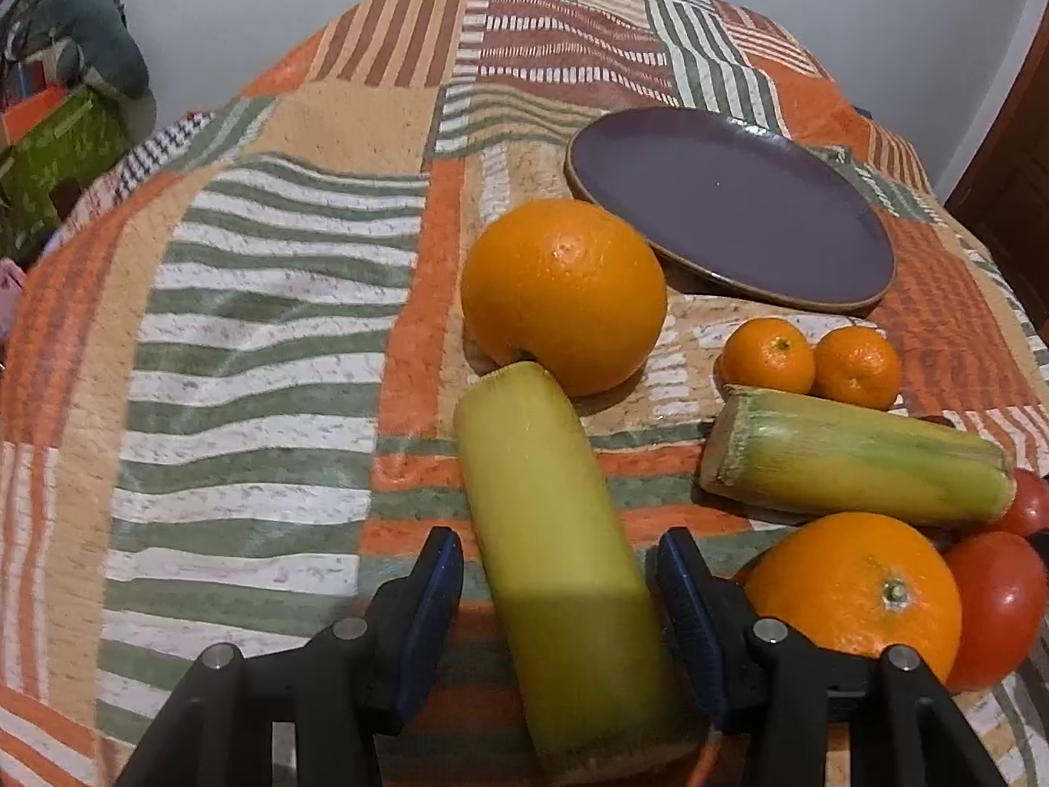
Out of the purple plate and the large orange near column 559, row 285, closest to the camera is the large orange.
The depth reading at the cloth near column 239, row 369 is 0.152 m.
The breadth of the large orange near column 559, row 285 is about 0.063 m.
